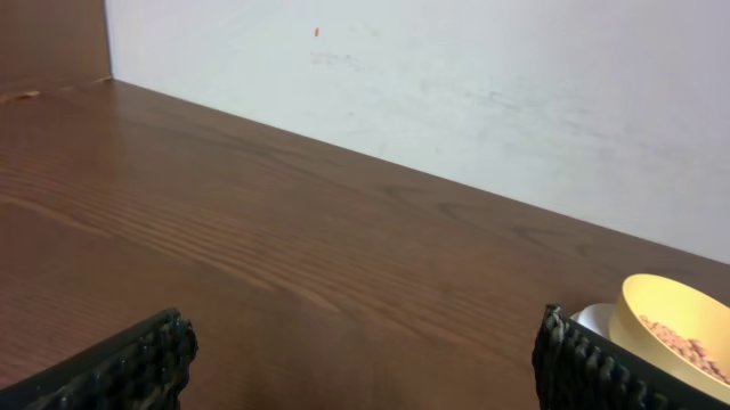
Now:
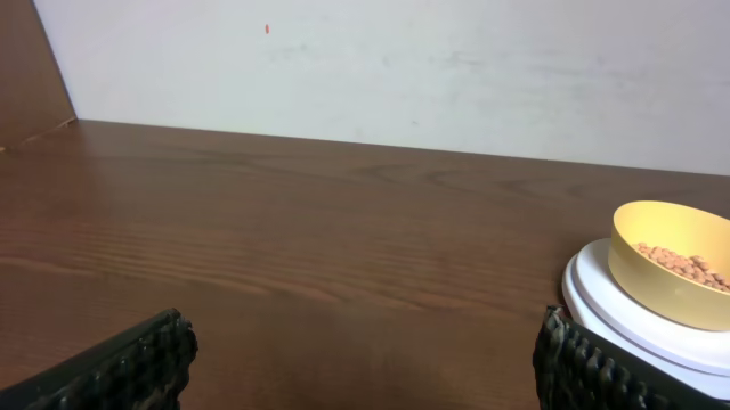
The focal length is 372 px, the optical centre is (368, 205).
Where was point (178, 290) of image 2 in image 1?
[184, 268]
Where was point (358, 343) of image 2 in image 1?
[352, 358]
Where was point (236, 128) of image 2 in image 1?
[265, 119]
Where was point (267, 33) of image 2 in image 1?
[315, 36]
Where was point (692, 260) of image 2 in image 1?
[691, 343]
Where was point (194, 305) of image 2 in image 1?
[198, 286]
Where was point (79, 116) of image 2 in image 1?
[115, 76]
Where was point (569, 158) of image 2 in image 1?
[581, 217]
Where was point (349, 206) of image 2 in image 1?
[362, 220]
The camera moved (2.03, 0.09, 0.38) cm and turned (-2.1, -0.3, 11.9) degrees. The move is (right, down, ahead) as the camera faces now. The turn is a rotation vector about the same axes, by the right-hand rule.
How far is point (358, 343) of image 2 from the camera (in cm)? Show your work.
Match in image 1: (352, 358)
Lens distortion: small
Without the rotation = (352, 358) rotated by (2.1, 0.3, -11.9) degrees = (384, 342)
Parallax in x = 384 - 358 = 26 px
Pixels from centre = 384 - 368 = 16 px
Depth = (focal length * move right - pixels from centre * move ahead) / parallax = (372 * 2.03 - 16 * 0.38) / 26 = (755.16 - 6.08) / 26 = 749.08 / 26 = 28.8 cm
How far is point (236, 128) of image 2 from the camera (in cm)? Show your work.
Match in image 1: (265, 119)
Lens distortion: small
Without the rotation = (265, 119) rotated by (2.1, 0.3, -11.9) degrees = (249, 128)
Parallax in x = 249 - 236 = 13 px
Pixels from centre = 249 - 368 = -119 px
Depth = (focal length * move right - pixels from centre * move ahead) / parallax = (372 * 2.03 - (-119) * 0.38) / 13 = (755.16 - (-45.22)) / 13 = 800.38 / 13 = 61.6 cm
